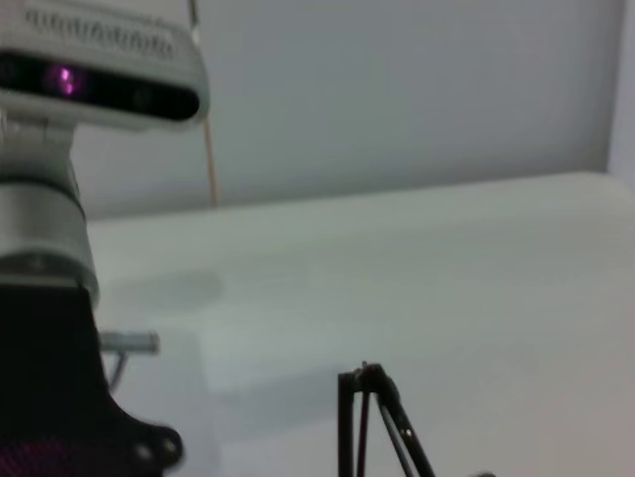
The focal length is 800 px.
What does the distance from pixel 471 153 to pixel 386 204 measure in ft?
0.347

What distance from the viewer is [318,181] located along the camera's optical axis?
0.760 m

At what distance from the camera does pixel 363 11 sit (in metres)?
0.689

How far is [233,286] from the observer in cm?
61.8

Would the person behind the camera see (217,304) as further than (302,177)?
No

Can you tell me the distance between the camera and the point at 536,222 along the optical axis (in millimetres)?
716

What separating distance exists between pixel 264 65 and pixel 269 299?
0.215 m

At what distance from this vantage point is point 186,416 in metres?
0.476

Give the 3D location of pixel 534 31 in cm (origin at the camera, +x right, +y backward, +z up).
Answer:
(19.7, -74.1, 18.9)

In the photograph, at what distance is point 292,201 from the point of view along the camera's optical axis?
762 mm

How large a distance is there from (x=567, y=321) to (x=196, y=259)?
0.292m

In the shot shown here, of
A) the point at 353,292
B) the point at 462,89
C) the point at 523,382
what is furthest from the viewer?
the point at 462,89

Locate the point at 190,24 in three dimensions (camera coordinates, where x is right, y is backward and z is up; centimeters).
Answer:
(-10.4, -65.8, 17.6)

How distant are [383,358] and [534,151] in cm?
36.5

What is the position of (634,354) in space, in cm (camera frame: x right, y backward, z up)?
(20.7, -53.4, -7.6)

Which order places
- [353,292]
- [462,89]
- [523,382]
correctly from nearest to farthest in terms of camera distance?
[523,382]
[353,292]
[462,89]

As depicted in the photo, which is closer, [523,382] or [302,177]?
[523,382]

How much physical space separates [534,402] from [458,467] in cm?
7.8

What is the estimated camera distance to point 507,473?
435 millimetres

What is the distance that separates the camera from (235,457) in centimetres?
44.4

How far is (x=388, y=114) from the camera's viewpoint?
0.745m

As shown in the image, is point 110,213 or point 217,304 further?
point 110,213

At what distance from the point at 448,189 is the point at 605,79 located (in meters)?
0.180
